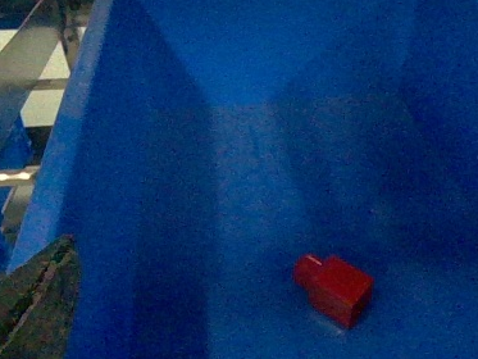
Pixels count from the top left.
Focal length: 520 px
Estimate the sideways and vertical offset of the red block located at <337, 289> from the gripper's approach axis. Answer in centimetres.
5.7 centimetres right, 21.0 centimetres down
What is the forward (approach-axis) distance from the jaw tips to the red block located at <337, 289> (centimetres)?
19.2 centimetres
